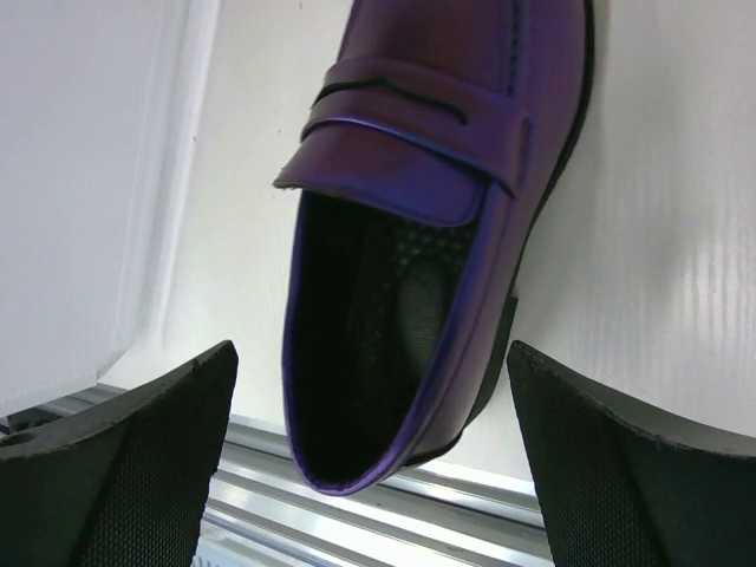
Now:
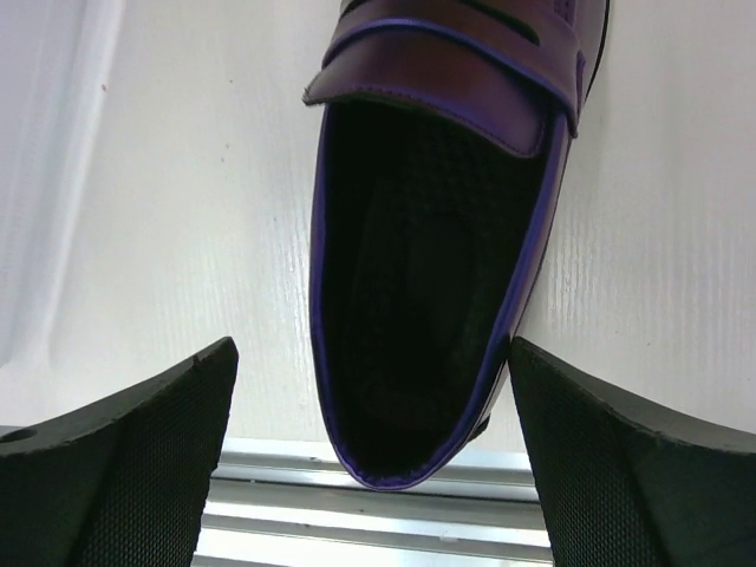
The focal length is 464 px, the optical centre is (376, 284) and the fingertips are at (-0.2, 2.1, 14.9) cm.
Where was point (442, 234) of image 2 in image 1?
[427, 275]
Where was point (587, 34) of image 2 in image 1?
[542, 100]
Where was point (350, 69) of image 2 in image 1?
[301, 160]
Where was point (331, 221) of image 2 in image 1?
[306, 272]
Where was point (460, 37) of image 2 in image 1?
[390, 131]
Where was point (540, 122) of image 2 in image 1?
[475, 192]
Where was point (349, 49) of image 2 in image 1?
[307, 139]
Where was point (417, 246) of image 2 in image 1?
[406, 284]
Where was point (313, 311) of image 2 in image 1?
[285, 343]
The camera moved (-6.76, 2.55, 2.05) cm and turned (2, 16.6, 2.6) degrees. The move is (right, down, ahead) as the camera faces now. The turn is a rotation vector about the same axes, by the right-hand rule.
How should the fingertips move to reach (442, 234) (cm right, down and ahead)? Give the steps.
In image 1: (427, 275)
Lens distortion: small
Corrected for the turn = (427, 275) rotated by (-2, -16.6, -2.6) degrees = (291, 292)
Shift in x = 291 - 442 = -151 px
Pixels from centre = 291 - 376 = -85 px
Depth = (focal length * move right - pixels from centre * move ahead) / shift = (464 * (-6.76) - (-85) * 2.05) / (-151) = (-3136.64 - (-174.25)) / (-151) = -2962.39 / (-151) = 19.6 cm
Right of the camera = (x - centre x) * depth / focal length = (442 - 376) * 19.6 / 464 = 2.8 cm
Down from the camera = (y - centre y) * depth / focal length = (234 - 284) * 19.6 / 464 = -2.1 cm
From the fingertips = (right, down, depth) - fingertips = (2.8, -2.1, 19.6) - (-0.2, 2.1, 14.9) = (3.0, -4.2, 4.7) cm
Would the fingertips close on that exact spot? no
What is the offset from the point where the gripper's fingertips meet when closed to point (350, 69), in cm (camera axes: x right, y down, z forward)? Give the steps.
In image 1: (301, 160)
Lens distortion: small
Corrected for the turn = (301, 160) rotated by (-2, -16.6, -2.6) degrees = (147, 173)
Shift in x = 147 - 350 = -203 px
Pixels from centre = 147 - 376 = -229 px
Depth = (focal length * move right - pixels from centre * move ahead) / shift = (464 * (-6.76) - (-229) * 2.05) / (-203) = (-3136.64 - (-469.45)) / (-203) = -2667.19 / (-203) = 13.1 cm
Right of the camera = (x - centre x) * depth / focal length = (350 - 376) * 13.1 / 464 = -0.7 cm
Down from the camera = (y - centre y) * depth / focal length = (69 - 284) * 13.1 / 464 = -6.1 cm
From the fingertips = (right, down, depth) - fingertips = (-0.7, -6.1, 13.1) - (-0.2, 2.1, 14.9) = (-0.5, -8.2, -1.8) cm
Would the fingertips close on that exact spot? no
